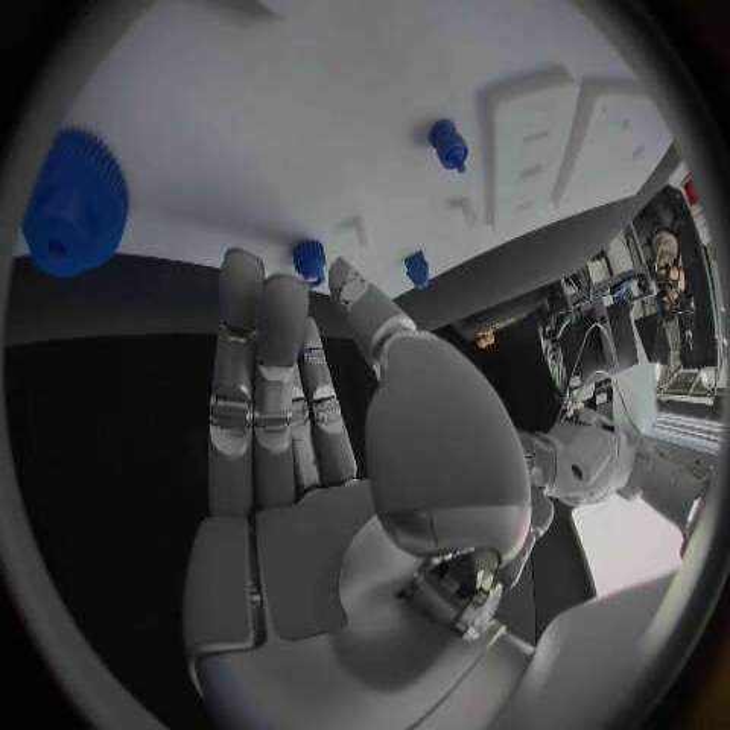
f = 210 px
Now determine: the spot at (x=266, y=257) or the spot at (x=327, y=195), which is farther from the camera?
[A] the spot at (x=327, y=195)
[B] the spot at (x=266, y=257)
B
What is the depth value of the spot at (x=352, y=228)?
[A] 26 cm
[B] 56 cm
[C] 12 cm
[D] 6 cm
C
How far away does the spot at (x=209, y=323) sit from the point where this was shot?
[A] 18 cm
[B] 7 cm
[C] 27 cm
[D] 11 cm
A
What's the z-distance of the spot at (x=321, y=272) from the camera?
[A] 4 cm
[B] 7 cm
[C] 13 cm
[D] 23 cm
C
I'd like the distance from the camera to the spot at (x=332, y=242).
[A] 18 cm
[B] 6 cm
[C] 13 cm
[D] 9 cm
C
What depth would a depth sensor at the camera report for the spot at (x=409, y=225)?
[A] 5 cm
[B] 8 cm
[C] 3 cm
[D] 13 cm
D
